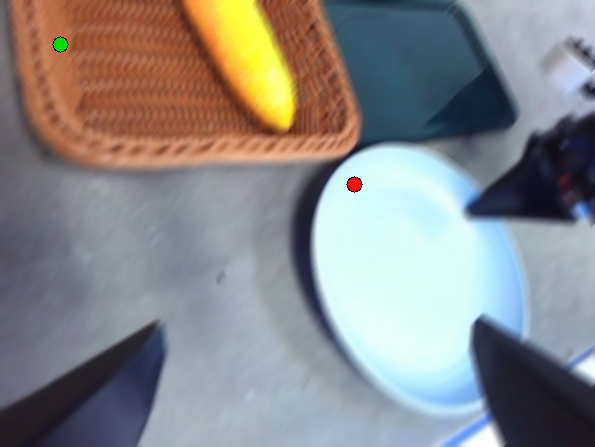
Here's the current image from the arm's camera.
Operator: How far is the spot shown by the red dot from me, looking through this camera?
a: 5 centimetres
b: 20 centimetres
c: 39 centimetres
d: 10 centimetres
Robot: c
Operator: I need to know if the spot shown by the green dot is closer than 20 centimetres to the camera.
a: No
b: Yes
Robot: a
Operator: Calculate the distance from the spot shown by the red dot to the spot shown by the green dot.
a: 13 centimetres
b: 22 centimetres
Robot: b
